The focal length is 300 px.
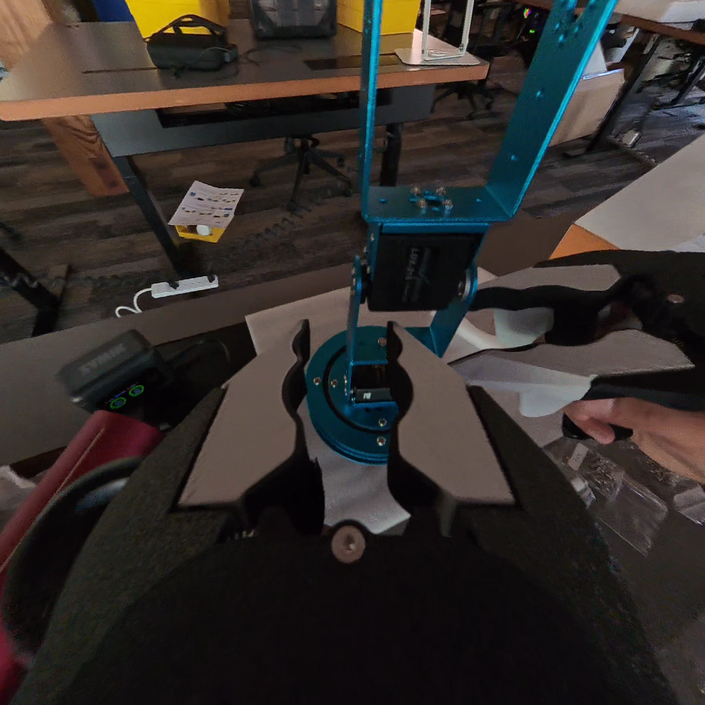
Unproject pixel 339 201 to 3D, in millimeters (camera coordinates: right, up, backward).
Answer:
(-86, 968, -1894)

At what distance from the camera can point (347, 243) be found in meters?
1.66

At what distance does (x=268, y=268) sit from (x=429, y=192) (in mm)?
1529

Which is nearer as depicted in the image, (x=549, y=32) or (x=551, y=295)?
(x=549, y=32)

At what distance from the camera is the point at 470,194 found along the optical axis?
0.12 metres

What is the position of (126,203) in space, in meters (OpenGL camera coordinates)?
(-1.386, 0.915, -1.814)

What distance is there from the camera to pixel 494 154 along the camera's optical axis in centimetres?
236.3

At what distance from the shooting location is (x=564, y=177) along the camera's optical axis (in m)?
2.18

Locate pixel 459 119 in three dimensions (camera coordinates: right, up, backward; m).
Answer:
(1.001, 2.171, -2.756)

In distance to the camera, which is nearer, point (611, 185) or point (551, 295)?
point (551, 295)

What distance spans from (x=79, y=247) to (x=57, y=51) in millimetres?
1041

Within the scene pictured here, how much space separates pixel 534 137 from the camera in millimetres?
93

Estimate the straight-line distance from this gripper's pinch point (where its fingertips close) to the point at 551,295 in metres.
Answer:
0.12

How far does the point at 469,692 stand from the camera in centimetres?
3.7

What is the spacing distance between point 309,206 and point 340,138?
1.02 metres

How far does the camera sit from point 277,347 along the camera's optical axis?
11.2 cm

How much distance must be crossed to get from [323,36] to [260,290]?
109.0cm

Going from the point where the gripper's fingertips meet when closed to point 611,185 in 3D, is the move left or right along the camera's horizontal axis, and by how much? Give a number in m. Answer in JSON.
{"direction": "right", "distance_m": 1.871}

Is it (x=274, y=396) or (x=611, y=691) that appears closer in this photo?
(x=611, y=691)

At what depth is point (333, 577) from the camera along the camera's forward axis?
48 millimetres

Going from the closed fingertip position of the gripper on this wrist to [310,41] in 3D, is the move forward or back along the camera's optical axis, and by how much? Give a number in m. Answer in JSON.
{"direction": "forward", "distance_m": 0.787}

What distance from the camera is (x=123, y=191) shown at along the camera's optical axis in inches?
74.11

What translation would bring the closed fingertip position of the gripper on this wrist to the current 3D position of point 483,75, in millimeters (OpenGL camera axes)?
(384, 796, -713)

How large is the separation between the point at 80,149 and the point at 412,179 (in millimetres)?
2003

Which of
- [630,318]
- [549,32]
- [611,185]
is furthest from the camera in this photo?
[611,185]

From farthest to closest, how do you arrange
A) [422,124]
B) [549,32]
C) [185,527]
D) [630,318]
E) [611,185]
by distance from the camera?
[422,124] → [611,185] → [630,318] → [549,32] → [185,527]

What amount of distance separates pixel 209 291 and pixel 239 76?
2.936 ft
